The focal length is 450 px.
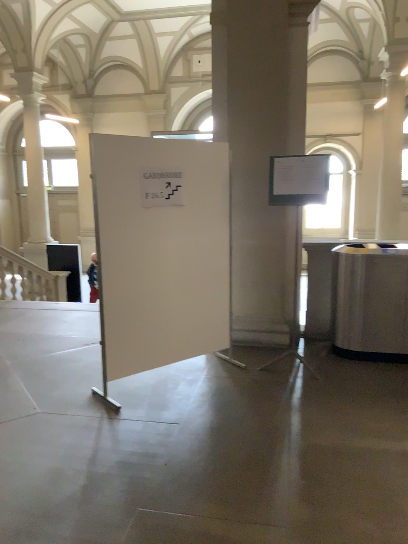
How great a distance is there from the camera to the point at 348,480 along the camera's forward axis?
2.42 metres

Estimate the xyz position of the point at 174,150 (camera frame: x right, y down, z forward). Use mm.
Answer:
(-236, -923, 3506)

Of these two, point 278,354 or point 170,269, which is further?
point 278,354

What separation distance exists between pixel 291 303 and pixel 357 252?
32.7 inches

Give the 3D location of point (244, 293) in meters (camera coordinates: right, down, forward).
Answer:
(0.40, 0.23, 4.57)

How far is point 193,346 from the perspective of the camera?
3.87 m

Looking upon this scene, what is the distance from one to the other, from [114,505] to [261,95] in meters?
3.55

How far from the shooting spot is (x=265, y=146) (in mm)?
4289

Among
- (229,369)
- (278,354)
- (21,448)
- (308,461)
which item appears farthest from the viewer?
(278,354)

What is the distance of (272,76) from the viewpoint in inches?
165

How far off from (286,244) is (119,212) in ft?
5.98

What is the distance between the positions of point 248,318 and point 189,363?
865mm

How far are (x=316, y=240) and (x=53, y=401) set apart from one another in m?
3.12

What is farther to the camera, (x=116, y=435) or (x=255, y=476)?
(x=116, y=435)

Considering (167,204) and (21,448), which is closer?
(21,448)

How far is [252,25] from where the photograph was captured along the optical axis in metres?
4.14

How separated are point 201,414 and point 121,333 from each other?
33.3 inches

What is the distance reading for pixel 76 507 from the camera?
2238mm

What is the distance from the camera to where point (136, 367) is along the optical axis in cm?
358

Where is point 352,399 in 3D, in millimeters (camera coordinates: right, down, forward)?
(1090, 952, 3346)

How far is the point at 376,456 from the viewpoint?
2627mm

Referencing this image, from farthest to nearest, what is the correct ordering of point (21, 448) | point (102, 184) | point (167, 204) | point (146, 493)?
1. point (167, 204)
2. point (102, 184)
3. point (21, 448)
4. point (146, 493)

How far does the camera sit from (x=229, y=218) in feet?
14.6
